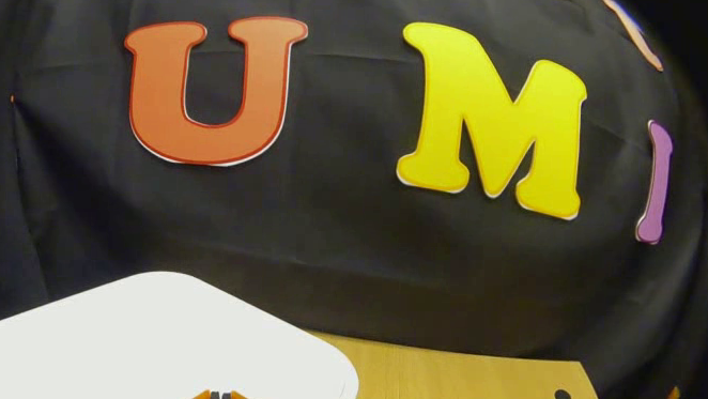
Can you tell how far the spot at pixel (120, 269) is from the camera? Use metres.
0.498 meters
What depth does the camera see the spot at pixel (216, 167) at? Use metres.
0.476 meters
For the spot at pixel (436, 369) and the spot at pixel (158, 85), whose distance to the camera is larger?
the spot at pixel (436, 369)
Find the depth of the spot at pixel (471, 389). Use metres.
0.487 meters
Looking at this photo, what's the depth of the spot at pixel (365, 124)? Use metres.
0.478 meters
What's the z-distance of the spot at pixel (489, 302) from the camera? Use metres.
0.536 meters
